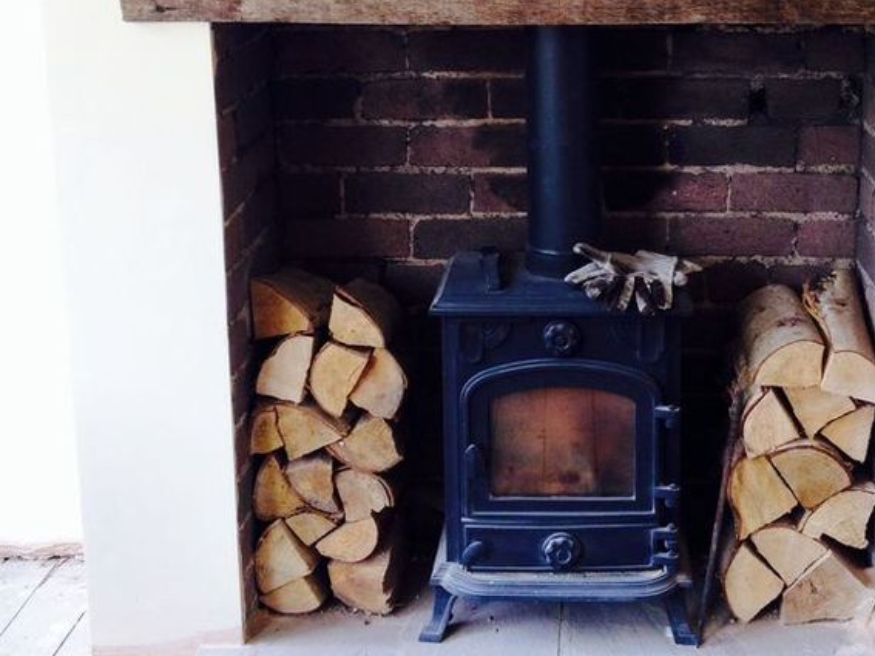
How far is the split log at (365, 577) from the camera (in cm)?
246.5
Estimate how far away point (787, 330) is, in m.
2.355
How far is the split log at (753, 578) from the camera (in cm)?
242.0
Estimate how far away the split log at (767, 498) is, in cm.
238.5
